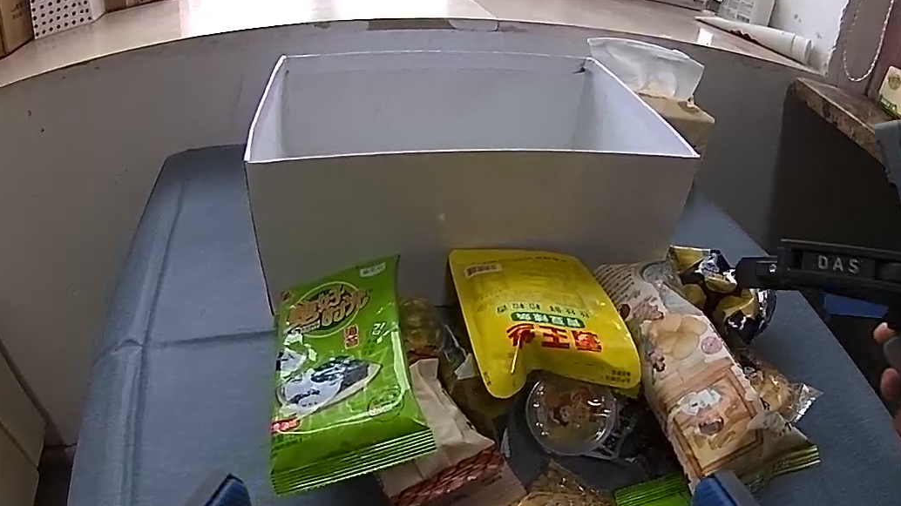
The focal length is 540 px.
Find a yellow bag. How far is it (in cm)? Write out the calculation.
Pixel: (535, 310)
Edge pixels: (466, 325), (618, 314)
Size in the image = sqrt((618 - 466)^2 + (325 - 314)^2) = 152 px
Actual size: about 8.3 cm
Distance = focal length * actual size / size in the image = 540 * 8.3 / 152 = 29.5 cm
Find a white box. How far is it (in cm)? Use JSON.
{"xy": [419, 157], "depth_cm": 28.6}
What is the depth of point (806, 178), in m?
0.795
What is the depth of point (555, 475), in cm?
27.2
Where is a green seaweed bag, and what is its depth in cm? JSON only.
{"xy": [346, 416], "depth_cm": 23.7}
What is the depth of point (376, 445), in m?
0.229
